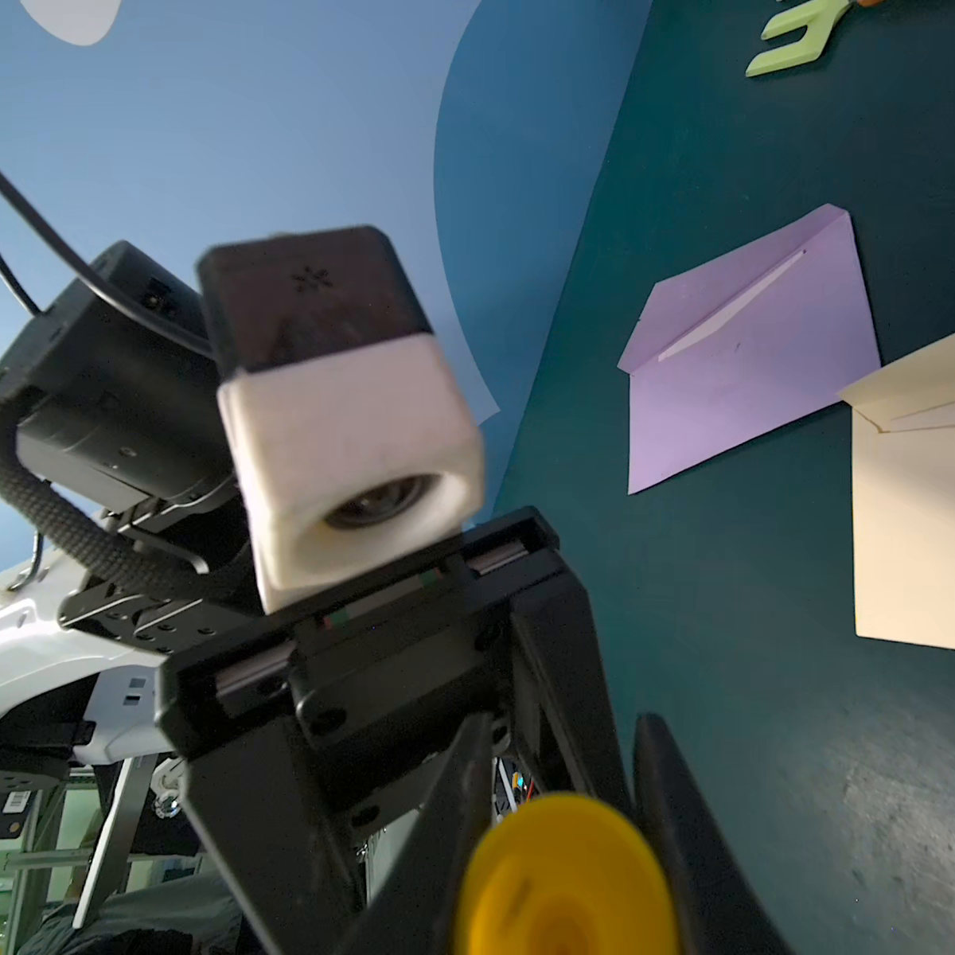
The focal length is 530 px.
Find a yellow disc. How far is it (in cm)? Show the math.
Position in the image: (565, 886)
Endpoints: (465, 874), (663, 874)
Apparent size = 663 − 465 = 198 px
Physical size ≈ 2.5 cm
Depth = focal length × physical size / apparent size = 530 × 2.5 / 198 = 6.7 cm
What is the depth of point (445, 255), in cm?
64.8
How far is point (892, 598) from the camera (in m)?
0.252
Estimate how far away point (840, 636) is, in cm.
27.1
